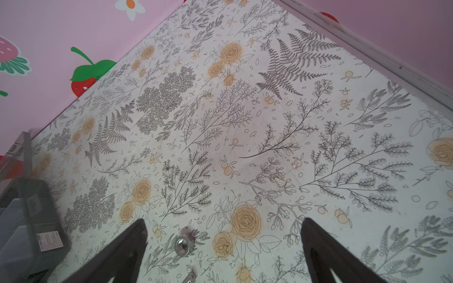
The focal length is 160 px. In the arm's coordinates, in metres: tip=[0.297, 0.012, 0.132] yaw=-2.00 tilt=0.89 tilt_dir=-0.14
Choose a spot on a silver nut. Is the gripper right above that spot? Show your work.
Silver nut: at (183, 244)
Going straight down, the gripper lands at: (256, 217)
Offset right in the image ≈ -0.104 m
Offset up in the image ≈ -0.035 m
Image right, in the arm's axes = (cos(yaw), sin(yaw)) = (cos(-2.00), sin(-2.00)) = (-0.416, -0.909)
Image up, in the arm's axes = (-sin(yaw), cos(yaw)) = (0.909, -0.416)
Move = offset right × image right + offset up × image up = -0.104 × (-0.416, -0.909) + (-0.035) × (0.909, -0.416) = (0.011, 0.109) m
New position = tip + move = (0.297, 0.012) + (0.011, 0.109) = (0.308, 0.121) m
Distance to move = √(0.011² + 0.109²) = 0.110 m
Lined up (within 0.02 m)? 0.110 ≥ 0.02, so no
